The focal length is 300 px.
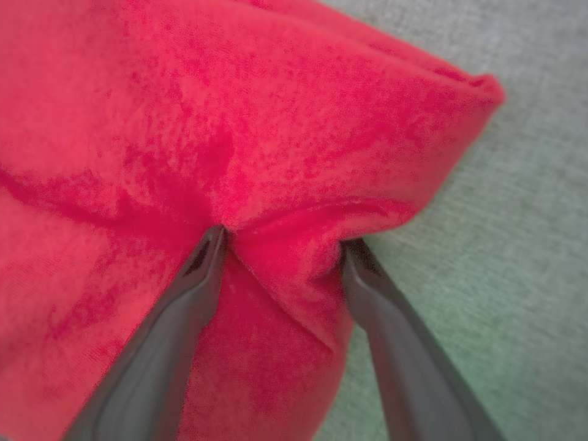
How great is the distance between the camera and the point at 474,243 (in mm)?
84

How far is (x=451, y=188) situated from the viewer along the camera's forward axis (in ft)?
0.275

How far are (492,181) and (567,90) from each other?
0.026 m

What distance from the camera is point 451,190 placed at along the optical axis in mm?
84

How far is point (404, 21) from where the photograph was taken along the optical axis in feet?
0.256

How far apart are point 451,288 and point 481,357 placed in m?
0.021

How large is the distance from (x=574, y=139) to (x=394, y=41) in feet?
0.163

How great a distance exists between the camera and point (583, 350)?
0.256ft

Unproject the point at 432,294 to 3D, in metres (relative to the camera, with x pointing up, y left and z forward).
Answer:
(-0.022, -0.041, 0.091)

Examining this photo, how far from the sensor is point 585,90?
0.230 ft

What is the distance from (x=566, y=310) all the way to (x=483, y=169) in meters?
0.042

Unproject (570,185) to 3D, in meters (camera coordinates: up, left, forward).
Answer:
(0.009, -0.067, 0.073)

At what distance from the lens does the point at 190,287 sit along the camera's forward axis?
0.077 meters

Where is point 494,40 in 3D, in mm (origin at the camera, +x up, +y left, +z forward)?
(44, -49, 73)

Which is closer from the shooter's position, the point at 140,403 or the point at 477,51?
the point at 140,403

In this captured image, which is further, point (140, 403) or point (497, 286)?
point (497, 286)

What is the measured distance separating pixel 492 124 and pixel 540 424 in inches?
3.36

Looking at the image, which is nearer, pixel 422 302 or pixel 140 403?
pixel 140 403

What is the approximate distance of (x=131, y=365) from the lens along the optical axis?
5.8 cm

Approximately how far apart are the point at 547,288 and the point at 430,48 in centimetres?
6.8

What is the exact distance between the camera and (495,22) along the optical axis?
0.237ft
